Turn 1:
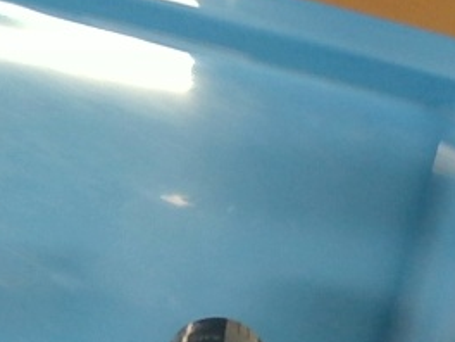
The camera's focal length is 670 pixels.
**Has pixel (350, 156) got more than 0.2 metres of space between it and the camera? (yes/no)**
yes

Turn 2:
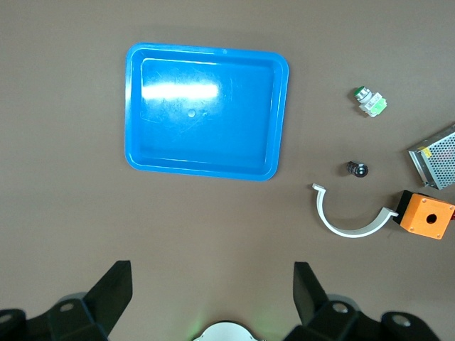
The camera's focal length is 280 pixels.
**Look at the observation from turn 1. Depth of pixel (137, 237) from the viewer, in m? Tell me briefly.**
Close to 0.280 metres.

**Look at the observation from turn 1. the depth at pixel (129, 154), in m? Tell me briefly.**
It's about 0.277 metres away.

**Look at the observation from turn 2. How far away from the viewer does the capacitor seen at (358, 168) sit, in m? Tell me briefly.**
Estimated at 0.566 metres.

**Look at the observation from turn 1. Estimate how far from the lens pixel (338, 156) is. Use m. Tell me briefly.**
I'd estimate 0.273 metres.

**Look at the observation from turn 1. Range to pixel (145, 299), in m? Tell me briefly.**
It's 0.282 metres away.

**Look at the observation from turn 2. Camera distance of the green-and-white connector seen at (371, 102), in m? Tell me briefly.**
That's 0.553 metres.

